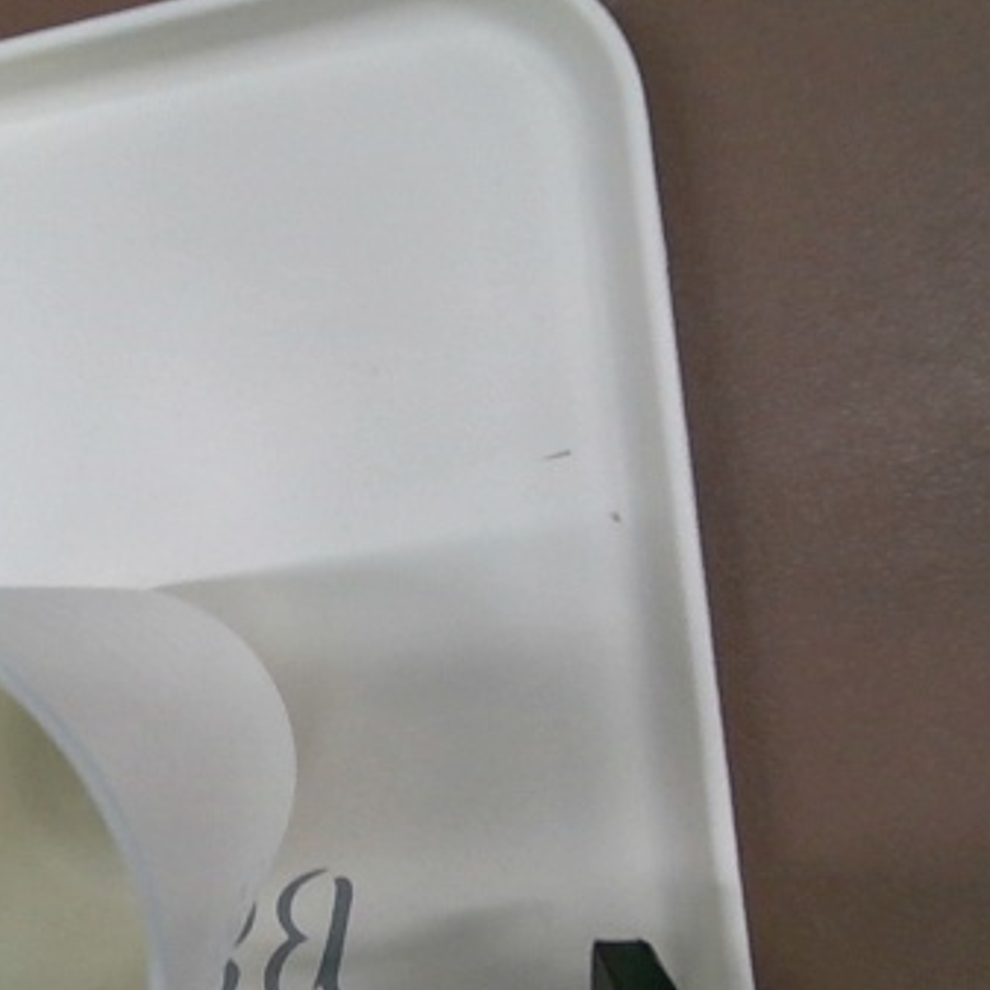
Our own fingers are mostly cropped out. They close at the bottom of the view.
<question>Along the gripper's pointing direction, would the cream bear tray at 268,251 lie beyond a 6 centimeters advance? Reply YES or NO.</question>
<answer>NO.</answer>
<question>Alignment to the cream bear tray at 268,251, two components please: lateral and vertical. (Unit: cm) Roughly is fine. Just the number. Positive means left and up.</question>
<answer>[0, 11]</answer>
